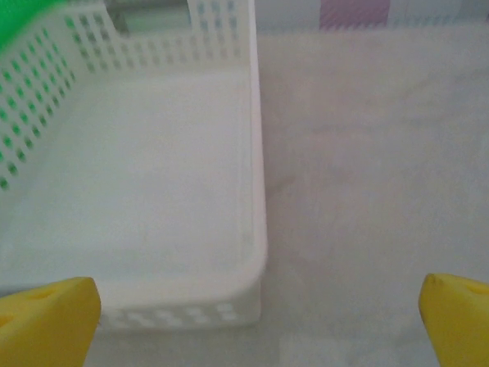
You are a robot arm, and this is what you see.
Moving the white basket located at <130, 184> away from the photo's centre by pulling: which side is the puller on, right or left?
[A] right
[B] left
B

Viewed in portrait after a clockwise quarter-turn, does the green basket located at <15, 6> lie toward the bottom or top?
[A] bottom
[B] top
B

